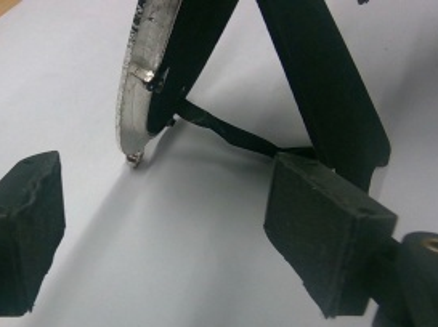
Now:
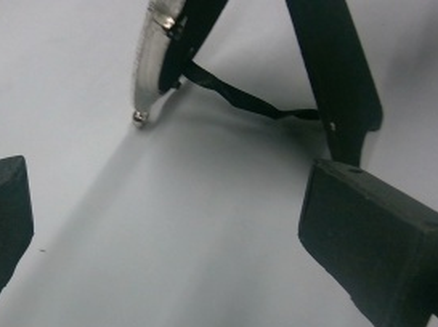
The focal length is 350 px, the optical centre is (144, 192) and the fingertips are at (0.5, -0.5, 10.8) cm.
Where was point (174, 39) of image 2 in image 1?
[155, 92]
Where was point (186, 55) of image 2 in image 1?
[178, 94]
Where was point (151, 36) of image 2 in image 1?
[132, 88]
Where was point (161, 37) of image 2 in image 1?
[142, 90]
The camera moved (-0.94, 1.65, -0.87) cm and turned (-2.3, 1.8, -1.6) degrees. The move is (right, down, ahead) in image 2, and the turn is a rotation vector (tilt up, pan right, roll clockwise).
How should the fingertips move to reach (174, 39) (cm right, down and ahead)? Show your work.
Match in image 1: (155, 92)
Lens distortion: small
With the camera's turn undone = (155, 92) rotated by (2.3, -1.8, 1.6) degrees = (147, 77)
Disparity in y = 77 - 39 = 38 px
Pixels from centre = 77 - 192 = -115 px
Depth = (focal length * move down - pixels from centre * move ahead) / disparity = (350 * 1.65 - (-115) * (-0.87)) / 38 = (577.5 - 100.05) / 38 = 477.45 / 38 = 12.6 cm
Right of the camera = (x - centre x) * depth / focal length = (174 - 144) * 12.6 / 350 = 1.1 cm
Down from the camera = (y - centre y) * depth / focal length = (39 - 192) * 12.6 / 350 = -5.5 cm
From the fingertips = (right, down, depth) - fingertips = (1.1, -5.5, 12.6) - (0.5, -0.5, 10.8) = (0.6, -5.0, 1.8) cm
Between the fingers? no
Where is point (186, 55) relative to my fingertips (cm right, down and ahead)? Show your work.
Match in image 1: (178, 94)
Lens distortion: small
With the camera's turn undone = (178, 94) rotated by (2.3, -1.8, 1.6) degrees = (170, 80)
Disparity in y = 80 - 55 = 25 px
Pixels from centre = 80 - 192 = -112 px
Depth = (focal length * move down - pixels from centre * move ahead) / disparity = (350 * 1.65 - (-112) * (-0.87)) / 25 = (577.5 - 97.44) / 25 = 480.06 / 25 = 19.2 cm
Right of the camera = (x - centre x) * depth / focal length = (186 - 144) * 19.2 / 350 = 2.3 cm
Down from the camera = (y - centre y) * depth / focal length = (55 - 192) * 19.2 / 350 = -7.5 cm
From the fingertips = (right, down, depth) - fingertips = (2.3, -7.5, 19.2) - (0.5, -0.5, 10.8) = (1.8, -7.0, 8.4) cm
Between the fingers? no
